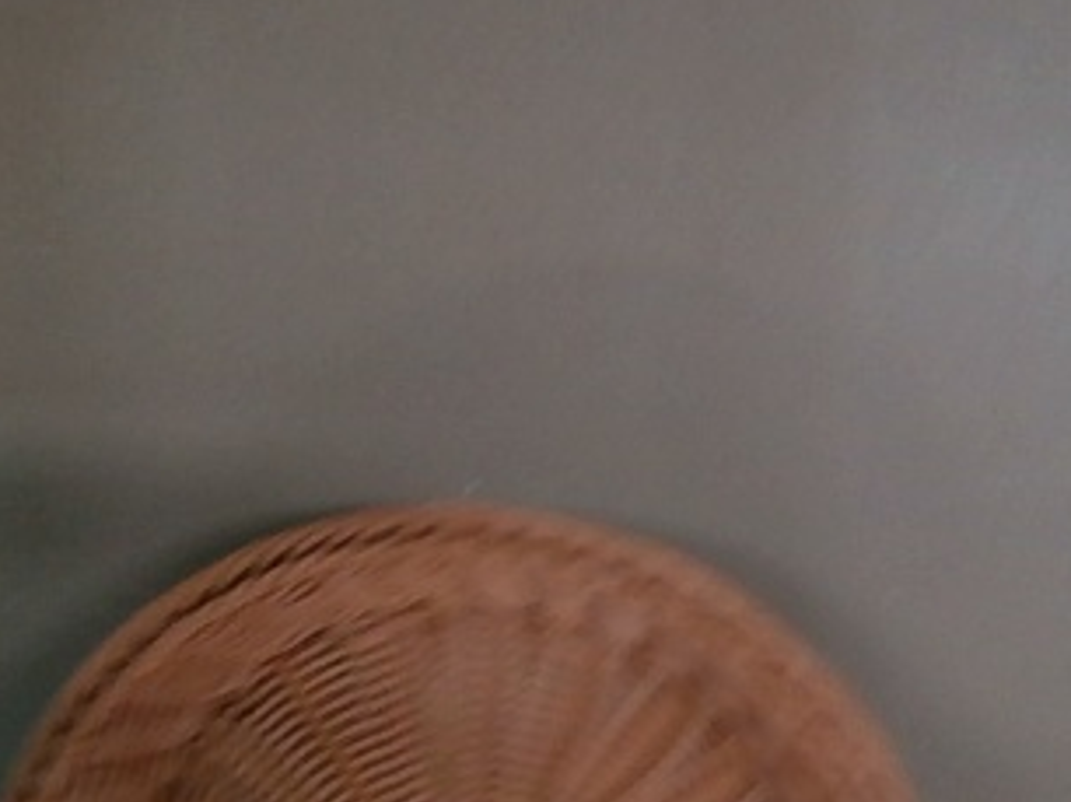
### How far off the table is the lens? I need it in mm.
442 mm

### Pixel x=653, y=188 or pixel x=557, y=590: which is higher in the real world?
Pixel x=557, y=590

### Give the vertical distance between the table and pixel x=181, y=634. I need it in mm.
49 mm

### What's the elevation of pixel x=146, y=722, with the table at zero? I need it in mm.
35 mm

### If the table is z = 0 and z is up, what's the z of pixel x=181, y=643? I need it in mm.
46 mm

